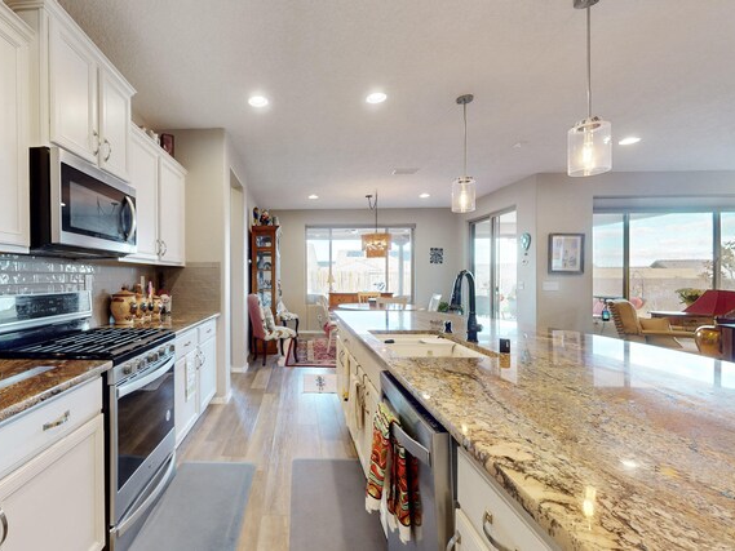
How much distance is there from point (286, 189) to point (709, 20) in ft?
15.5

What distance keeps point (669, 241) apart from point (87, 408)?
7.23m

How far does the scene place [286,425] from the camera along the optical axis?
2772mm

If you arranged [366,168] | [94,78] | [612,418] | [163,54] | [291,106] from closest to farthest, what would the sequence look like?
[612,418]
[94,78]
[163,54]
[291,106]
[366,168]

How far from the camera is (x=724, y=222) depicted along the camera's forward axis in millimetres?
5413

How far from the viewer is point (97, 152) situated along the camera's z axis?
5.68 feet

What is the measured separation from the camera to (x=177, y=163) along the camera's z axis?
115 inches

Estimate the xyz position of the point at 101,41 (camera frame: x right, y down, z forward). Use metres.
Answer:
(-1.60, -1.40, 1.98)

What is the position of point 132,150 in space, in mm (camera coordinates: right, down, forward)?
(-1587, -845, 2228)

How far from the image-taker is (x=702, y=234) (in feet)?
17.9

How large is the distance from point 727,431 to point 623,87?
2870 mm

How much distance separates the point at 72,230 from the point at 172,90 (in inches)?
62.1

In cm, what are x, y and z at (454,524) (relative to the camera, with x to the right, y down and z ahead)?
(21, 62, 85)

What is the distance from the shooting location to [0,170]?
124cm

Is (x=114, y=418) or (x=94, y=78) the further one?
(x=94, y=78)

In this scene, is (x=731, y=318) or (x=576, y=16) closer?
(x=576, y=16)

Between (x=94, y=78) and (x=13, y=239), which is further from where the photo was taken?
(x=94, y=78)

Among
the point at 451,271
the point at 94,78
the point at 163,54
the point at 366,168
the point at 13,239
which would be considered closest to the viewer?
the point at 13,239

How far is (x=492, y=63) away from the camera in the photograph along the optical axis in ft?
7.58

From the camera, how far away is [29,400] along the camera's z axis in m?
0.95

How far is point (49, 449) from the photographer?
107 cm

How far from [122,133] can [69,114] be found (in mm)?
488

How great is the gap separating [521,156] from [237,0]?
356 centimetres
